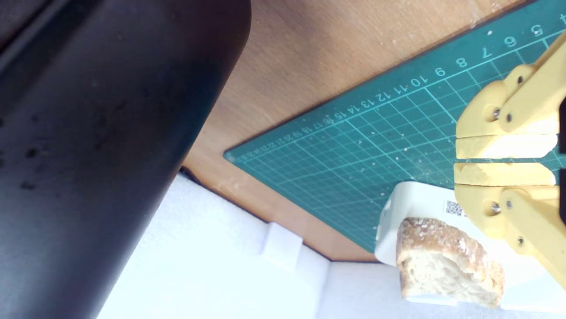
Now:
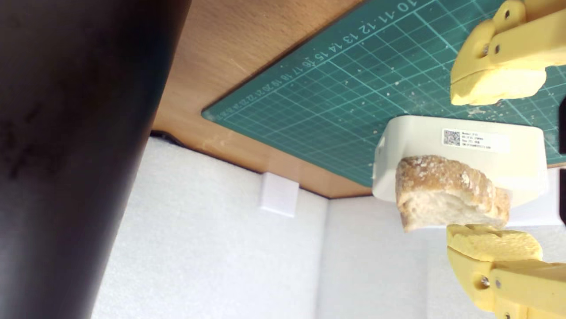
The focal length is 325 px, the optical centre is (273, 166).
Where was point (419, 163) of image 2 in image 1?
[420, 224]
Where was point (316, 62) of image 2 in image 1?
[335, 120]
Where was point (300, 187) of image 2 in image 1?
[304, 243]
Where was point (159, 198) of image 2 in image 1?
[167, 229]
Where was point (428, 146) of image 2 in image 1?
[430, 211]
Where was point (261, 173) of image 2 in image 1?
[268, 222]
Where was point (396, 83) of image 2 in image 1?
[405, 149]
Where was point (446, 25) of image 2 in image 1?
[453, 102]
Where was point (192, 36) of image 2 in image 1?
[231, 84]
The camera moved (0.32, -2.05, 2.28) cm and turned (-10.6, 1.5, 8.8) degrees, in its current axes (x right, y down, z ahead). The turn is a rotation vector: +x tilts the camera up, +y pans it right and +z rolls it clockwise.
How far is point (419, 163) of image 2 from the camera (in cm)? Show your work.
Match in image 1: (420, 224)
Lens distortion: small
Without the rotation = (420, 224) rotated by (10.6, -1.5, -8.8) degrees = (411, 141)
Disparity in y = 141 − 163 = -22 px
Pixels from centre = 141 − 166 = -25 px
Depth = (focal length × move down − pixels from centre × move ahead) ÷ disparity = (325 × (-2.05) − (-25) × 2.28) ÷ (-22) = (-666.25 − (-57)) ÷ (-22) = -609.25 ÷ (-22) = 27.7 cm
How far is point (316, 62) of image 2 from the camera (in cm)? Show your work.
Match in image 1: (335, 120)
Lens distortion: small
Without the rotation = (335, 120) rotated by (10.6, -1.5, -8.8) degrees = (316, 48)
Disparity in y = 48 − 62 = -14 px
Pixels from centre = 48 − 166 = -118 px
Depth = (focal length × move down − pixels from centre × move ahead) ÷ disparity = (325 × (-2.05) − (-118) × 2.28) ÷ (-14) = (-666.25 − (-269.04)) ÷ (-14) = -397.21 ÷ (-14) = 28.4 cm
